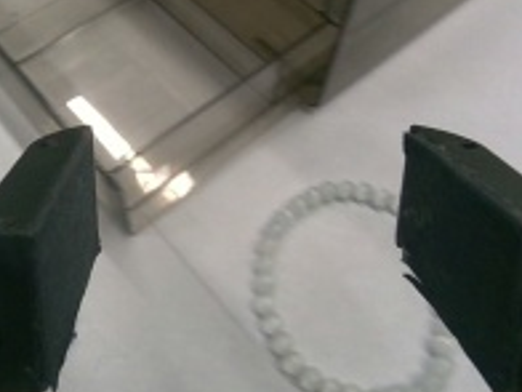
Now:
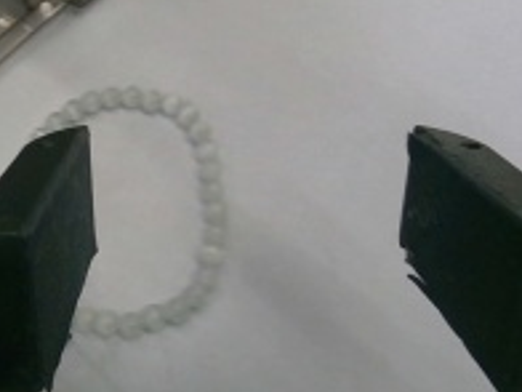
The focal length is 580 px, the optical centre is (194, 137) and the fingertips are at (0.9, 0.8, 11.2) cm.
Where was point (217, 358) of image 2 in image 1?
out of view
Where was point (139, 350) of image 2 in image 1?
out of view
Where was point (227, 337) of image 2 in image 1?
out of view
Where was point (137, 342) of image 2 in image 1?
out of view
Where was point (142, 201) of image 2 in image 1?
[373, 287]
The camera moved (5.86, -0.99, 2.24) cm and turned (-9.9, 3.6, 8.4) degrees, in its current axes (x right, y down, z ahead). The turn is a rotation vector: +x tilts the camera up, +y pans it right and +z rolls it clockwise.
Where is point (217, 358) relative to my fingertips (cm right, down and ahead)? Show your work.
Match in image 1: out of view, so can't triangulate
Depth ~ 13.7 cm
Right of the camera = (x - centre x) * depth / focal length = (217 - 194) * 13.7 / 580 = 0.5 cm
Down from the camera = (y - centre y) * depth / focal length = (358 - 137) * 13.7 / 580 = 5.2 cm
Offset = (right, down, depth) - fingertips = (0.5, 5.2, 13.7) - (0.9, 0.8, 11.2) = (-0.4, 4.4, 2.5) cm
Would the fingertips close on that exact spot? no
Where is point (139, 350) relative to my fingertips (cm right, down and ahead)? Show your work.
Match in image 1: out of view, so can't triangulate
Depth ~ 13.8 cm
Right of the camera = (x - centre x) * depth / focal length = (139 - 194) * 13.8 / 580 = -1.3 cm
Down from the camera = (y - centre y) * depth / focal length = (350 - 137) * 13.8 / 580 = 5.1 cm
Offset = (right, down, depth) - fingertips = (-1.3, 5.1, 13.8) - (0.9, 0.8, 11.2) = (-2.2, 4.3, 2.6) cm
Would the fingertips close on that exact spot? no
